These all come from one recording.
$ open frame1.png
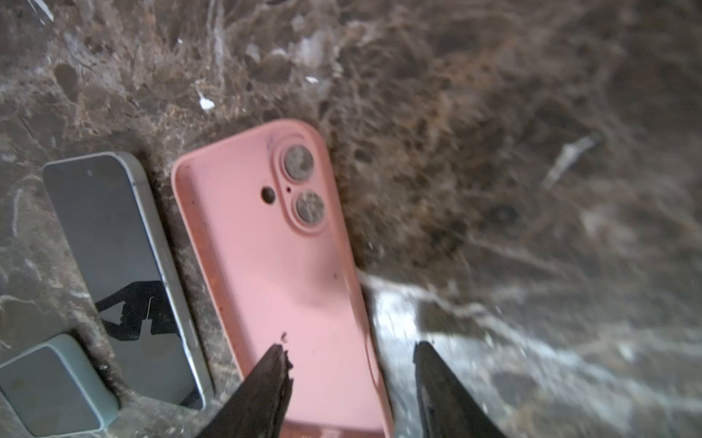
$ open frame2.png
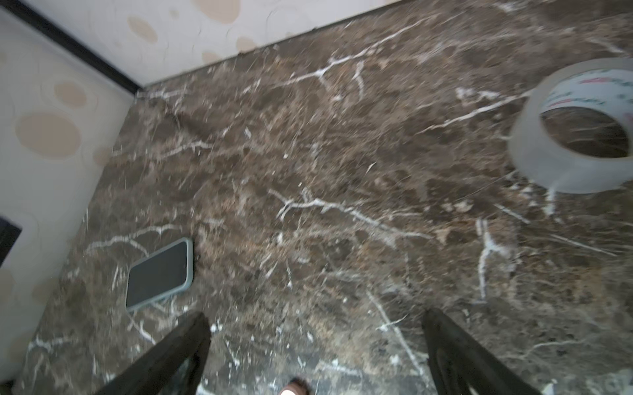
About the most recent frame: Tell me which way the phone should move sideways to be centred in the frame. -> right
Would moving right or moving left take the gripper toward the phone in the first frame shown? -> left
